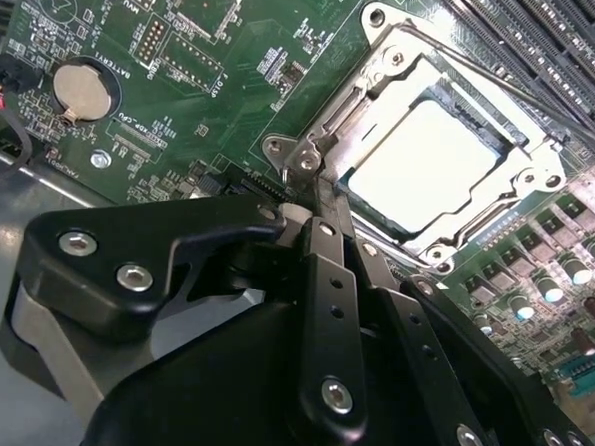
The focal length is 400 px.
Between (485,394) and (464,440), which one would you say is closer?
(464,440)

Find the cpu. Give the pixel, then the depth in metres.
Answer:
[426, 165], 0.146 metres

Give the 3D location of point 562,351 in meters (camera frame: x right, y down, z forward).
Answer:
(0.143, 0.069, 0.212)

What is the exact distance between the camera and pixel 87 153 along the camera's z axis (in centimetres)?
15.7

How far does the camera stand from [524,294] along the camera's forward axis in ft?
0.623

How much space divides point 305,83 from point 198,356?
0.342ft

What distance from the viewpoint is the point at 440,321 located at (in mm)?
107

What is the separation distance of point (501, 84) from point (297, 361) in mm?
121

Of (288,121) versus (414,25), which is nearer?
(414,25)

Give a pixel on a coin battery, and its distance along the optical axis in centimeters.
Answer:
(81, 90), 13.7 centimeters

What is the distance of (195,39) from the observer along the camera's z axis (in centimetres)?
13.3

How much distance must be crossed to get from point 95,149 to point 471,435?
0.156 metres

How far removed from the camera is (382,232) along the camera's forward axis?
16.6cm

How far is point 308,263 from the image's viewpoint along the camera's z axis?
0.097 m

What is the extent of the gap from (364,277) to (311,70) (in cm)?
7.5

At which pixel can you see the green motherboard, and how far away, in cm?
(207, 105), 14.5 cm

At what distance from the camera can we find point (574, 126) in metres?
0.142

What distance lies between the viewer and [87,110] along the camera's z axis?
14.1cm

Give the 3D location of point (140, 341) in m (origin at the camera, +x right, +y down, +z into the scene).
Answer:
(-0.029, 0.022, 0.071)

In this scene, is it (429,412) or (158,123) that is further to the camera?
(158,123)
